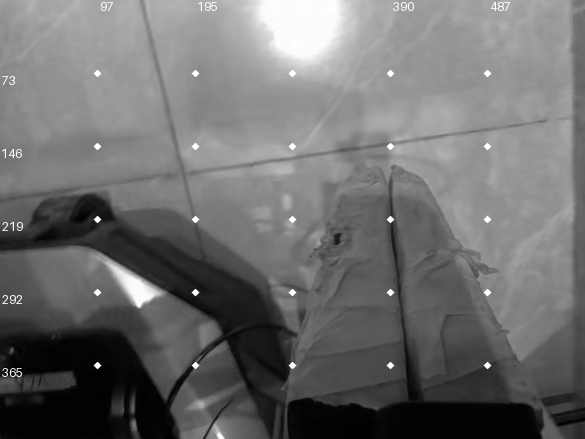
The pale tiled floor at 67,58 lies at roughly 629 mm from the camera.
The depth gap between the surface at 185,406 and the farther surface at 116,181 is 151 mm.
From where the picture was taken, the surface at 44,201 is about 683 mm away.
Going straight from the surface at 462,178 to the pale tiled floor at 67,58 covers 558 mm.
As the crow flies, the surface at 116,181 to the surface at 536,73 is 604 mm.
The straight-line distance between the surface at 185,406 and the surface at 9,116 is 450 mm.
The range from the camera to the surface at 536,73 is 591 mm.
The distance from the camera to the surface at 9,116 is 657 mm.
